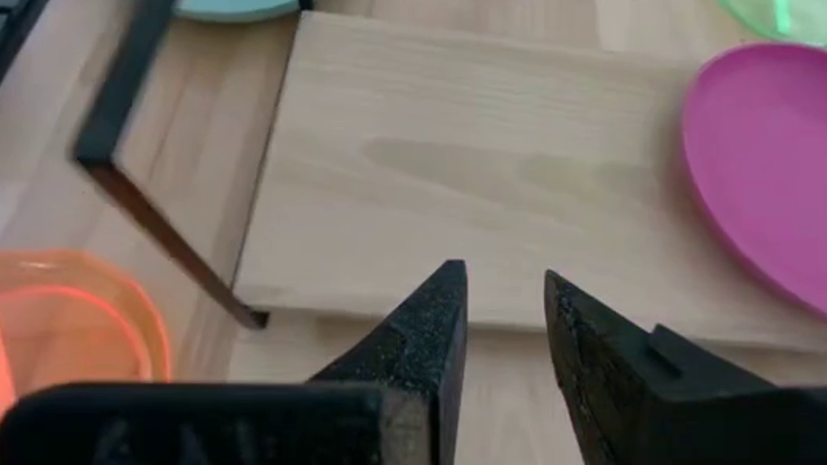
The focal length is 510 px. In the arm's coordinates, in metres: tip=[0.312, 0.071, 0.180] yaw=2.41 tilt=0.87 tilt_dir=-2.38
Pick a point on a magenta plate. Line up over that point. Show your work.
Magenta plate: pixel (818, 148)
Where the gripper would land: (439, 396)
Offset right in the picture ≈ 0.233 m
Offset up in the picture ≈ 0.142 m
Picture right, in the arm's axes = (cos(yaw), sin(yaw)) = (cos(2.41), sin(2.41)) = (-0.744, 0.668)
Picture up, in the arm's axes = (-sin(yaw), cos(yaw)) = (-0.668, -0.744)
Move = offset right * picture right + offset up * picture up = 0.233 * (-0.744, 0.668) + 0.142 * (-0.668, -0.744) = (-0.268, 0.050) m
New position = tip + move = (0.312, 0.071) + (-0.268, 0.050) = (0.044, 0.121) m
Length of the move = sqrt((-0.268)^2 + 0.050^2) = 0.273 m
Lined up before moving (within 0.02 m)? 0.273 >= 0.02, so no
